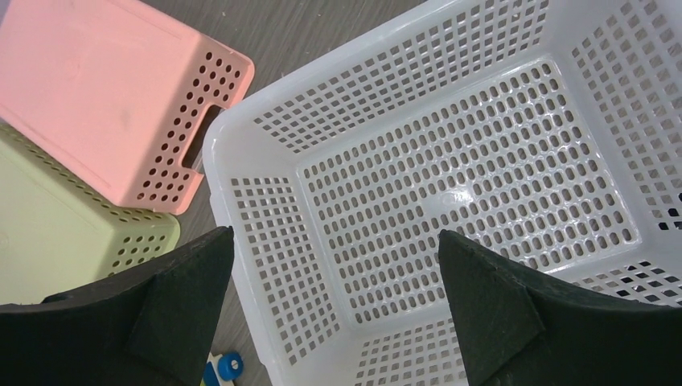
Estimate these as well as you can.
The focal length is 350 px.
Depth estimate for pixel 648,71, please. It's about 23.3 centimetres away.
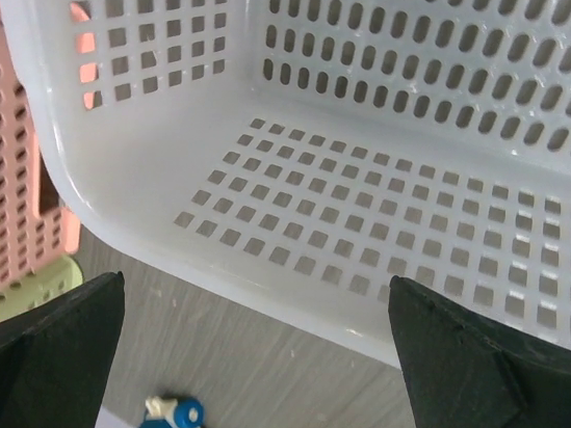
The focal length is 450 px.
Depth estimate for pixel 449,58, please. It's about 19.3 centimetres away.
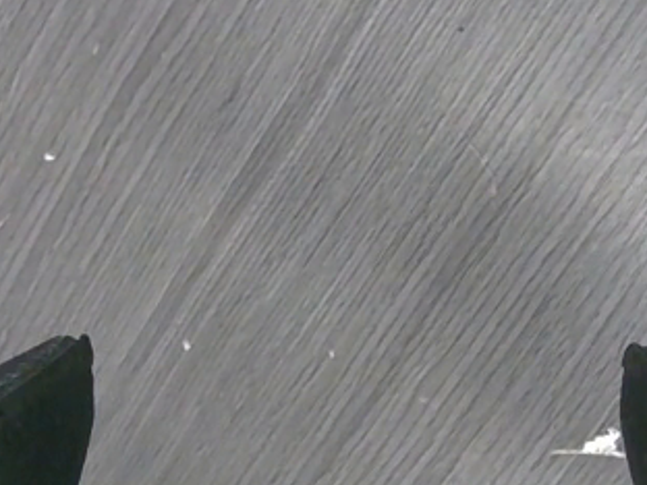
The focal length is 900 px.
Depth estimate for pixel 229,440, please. It's about 27.7 centimetres away.
